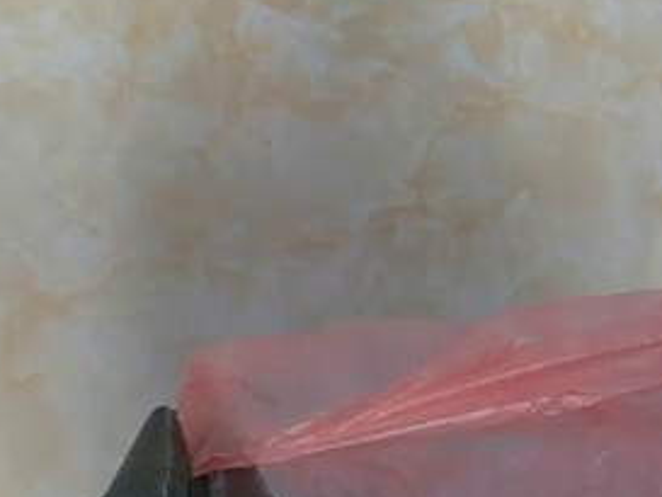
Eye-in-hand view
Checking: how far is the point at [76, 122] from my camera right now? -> about 36.3 cm
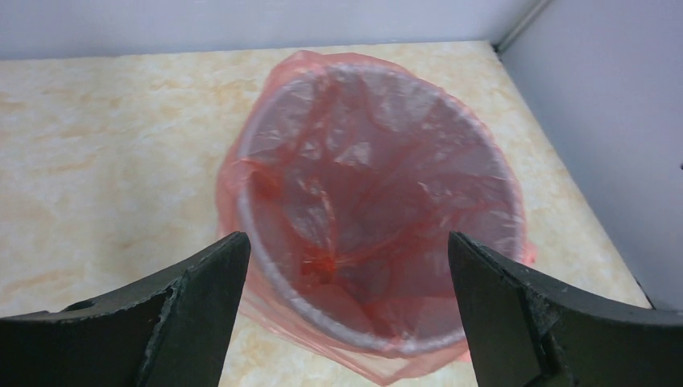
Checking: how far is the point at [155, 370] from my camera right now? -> about 7.8 cm
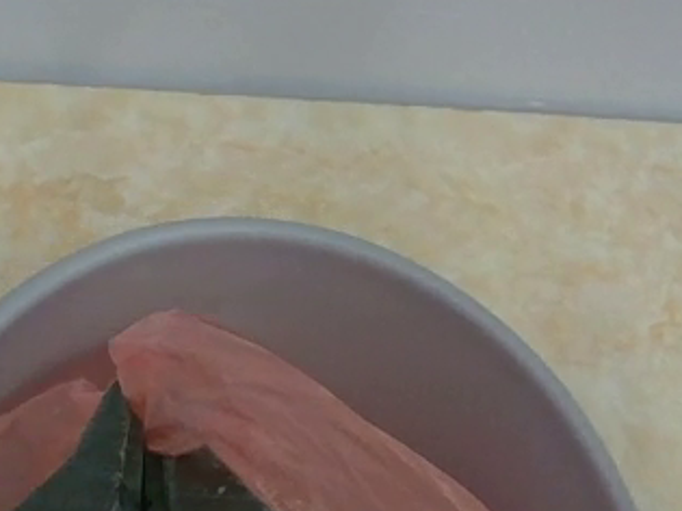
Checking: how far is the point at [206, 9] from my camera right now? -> about 57.4 cm
